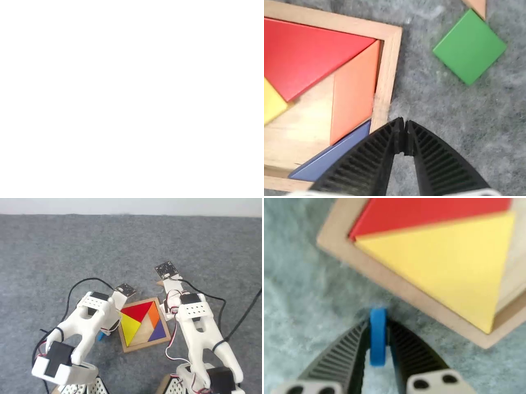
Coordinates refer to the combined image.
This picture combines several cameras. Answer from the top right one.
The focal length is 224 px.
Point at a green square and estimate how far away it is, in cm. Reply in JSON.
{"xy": [470, 46], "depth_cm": 14.5}
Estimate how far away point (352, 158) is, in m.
0.094
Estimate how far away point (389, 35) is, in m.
0.139
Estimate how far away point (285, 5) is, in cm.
13.2
